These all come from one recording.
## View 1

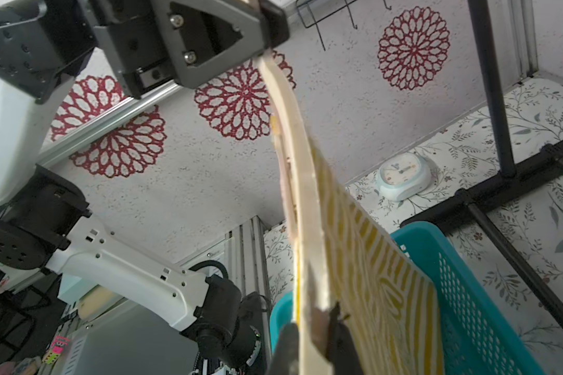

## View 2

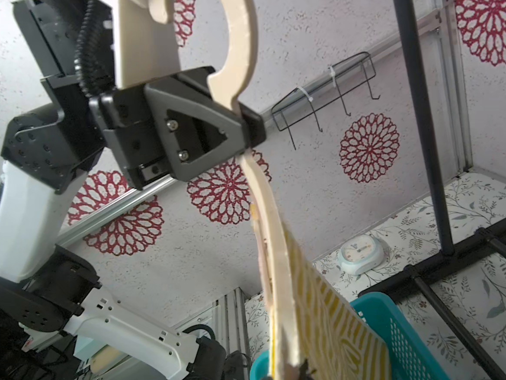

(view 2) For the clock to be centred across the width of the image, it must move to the left.
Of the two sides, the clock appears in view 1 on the right.
